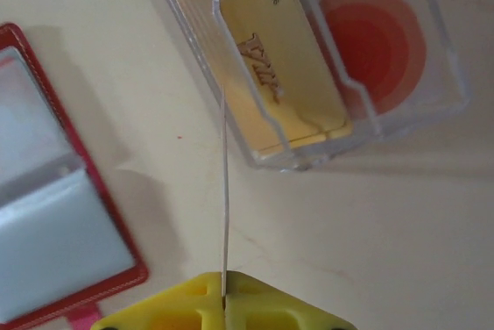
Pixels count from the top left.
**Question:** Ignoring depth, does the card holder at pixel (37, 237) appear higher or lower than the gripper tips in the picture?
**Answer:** higher

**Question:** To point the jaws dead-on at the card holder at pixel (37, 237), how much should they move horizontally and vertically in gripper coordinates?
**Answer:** 4 inches left / 2 inches down

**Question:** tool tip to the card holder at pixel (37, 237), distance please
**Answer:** 6 inches

